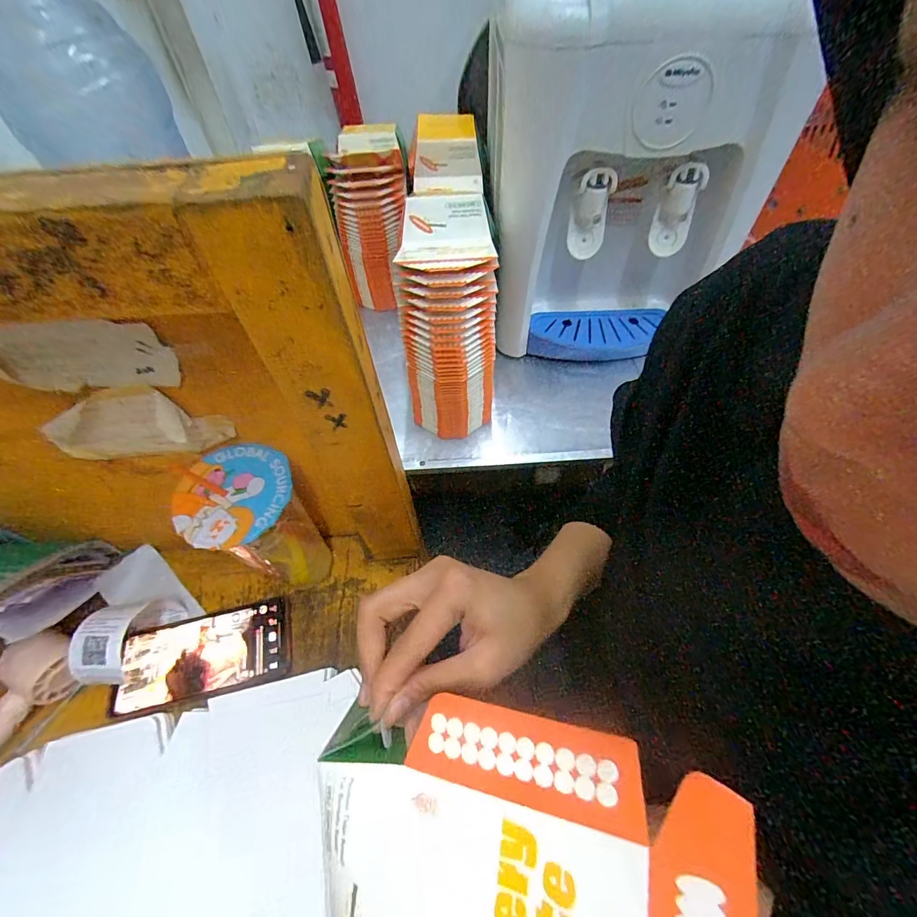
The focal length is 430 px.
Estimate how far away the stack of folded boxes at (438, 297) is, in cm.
55.7
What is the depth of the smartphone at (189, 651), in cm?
42.8
